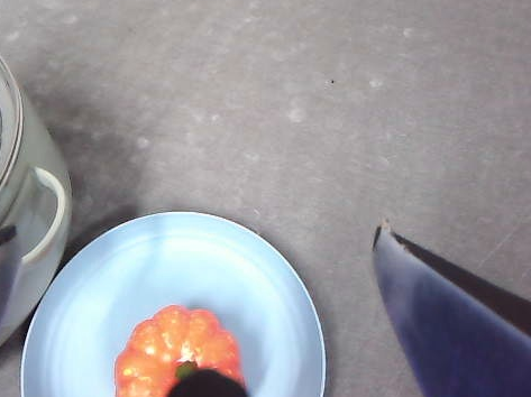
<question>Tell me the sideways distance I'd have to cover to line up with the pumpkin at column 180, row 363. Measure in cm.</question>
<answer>left by 1.1cm</answer>
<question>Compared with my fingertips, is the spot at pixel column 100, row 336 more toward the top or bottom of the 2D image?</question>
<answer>bottom</answer>
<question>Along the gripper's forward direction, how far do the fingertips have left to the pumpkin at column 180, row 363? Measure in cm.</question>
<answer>11.5cm</answer>
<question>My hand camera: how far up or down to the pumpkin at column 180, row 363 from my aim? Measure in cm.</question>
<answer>down by 15.7cm</answer>
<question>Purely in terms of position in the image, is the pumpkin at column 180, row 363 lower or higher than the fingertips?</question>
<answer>lower</answer>
